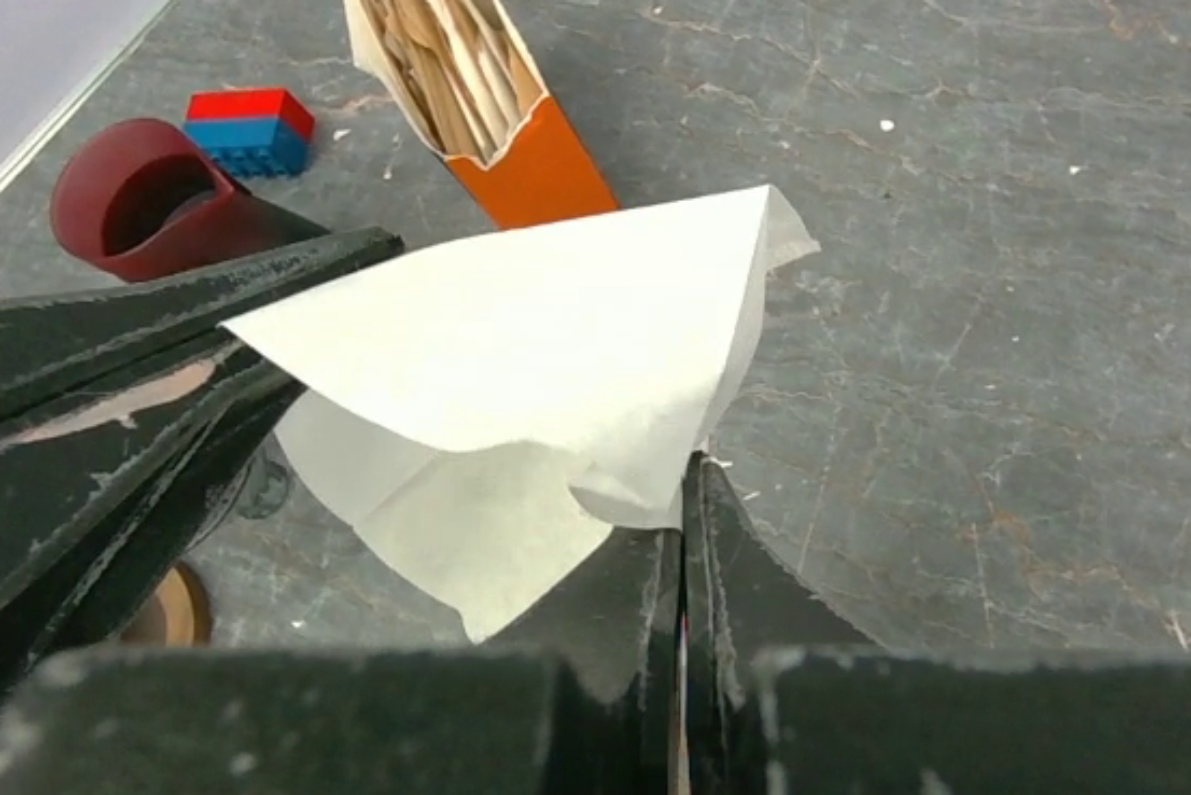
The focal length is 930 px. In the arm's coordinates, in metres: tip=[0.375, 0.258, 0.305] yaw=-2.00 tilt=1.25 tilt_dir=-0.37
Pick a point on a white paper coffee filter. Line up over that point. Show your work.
White paper coffee filter: pixel (520, 339)
Going straight down, the gripper lands at: (685, 480)
Error right in the image ≈ -0.016 m
Error up in the image ≈ 0.010 m
Image right, in the arm's axes = (cos(yaw), sin(yaw)) = (cos(-2.00), sin(-2.00)) = (-0.416, -0.909)
Image up, in the arm's axes = (-sin(yaw), cos(yaw)) = (0.909, -0.416)
Move = error right × image right + error up × image up = -0.016 × (-0.416, -0.909) + 0.010 × (0.909, -0.416) = (0.016, 0.010) m
Target = tip + move = (0.375, 0.258) + (0.016, 0.010) = (0.391, 0.268) m
Length of the move = √(0.016² + 0.010²) = 0.019 m
Lined up to begin with (within 0.02 m)? 0.019 < 0.02, so yes
